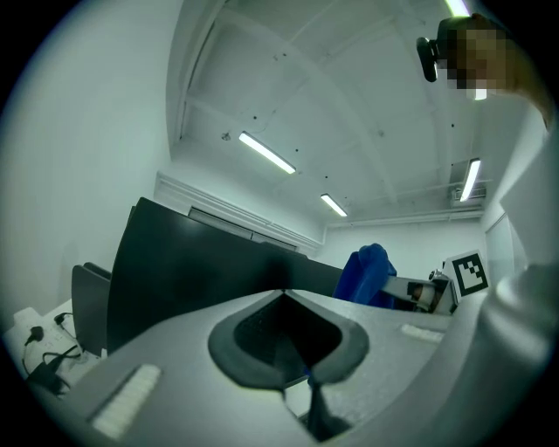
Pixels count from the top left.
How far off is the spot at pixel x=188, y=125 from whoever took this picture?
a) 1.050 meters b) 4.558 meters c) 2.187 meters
c) 2.187 meters
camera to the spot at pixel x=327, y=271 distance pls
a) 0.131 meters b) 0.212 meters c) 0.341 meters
c) 0.341 meters
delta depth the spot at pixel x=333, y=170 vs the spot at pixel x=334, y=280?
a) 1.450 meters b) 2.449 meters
b) 2.449 meters
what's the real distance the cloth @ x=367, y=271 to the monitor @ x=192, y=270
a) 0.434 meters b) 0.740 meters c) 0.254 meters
c) 0.254 meters
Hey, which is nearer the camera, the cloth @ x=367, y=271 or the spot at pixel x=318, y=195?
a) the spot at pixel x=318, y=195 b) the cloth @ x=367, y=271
b) the cloth @ x=367, y=271
